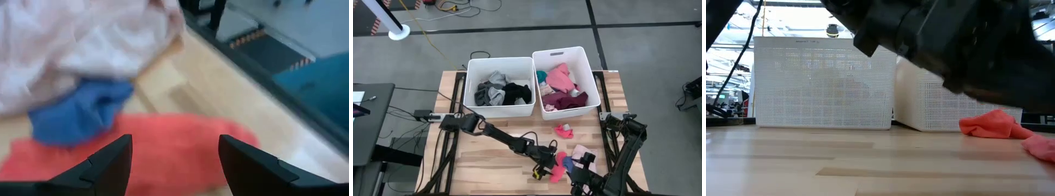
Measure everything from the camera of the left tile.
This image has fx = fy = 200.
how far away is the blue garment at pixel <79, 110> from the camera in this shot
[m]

0.137 m

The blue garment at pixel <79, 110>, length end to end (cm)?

8.5 cm

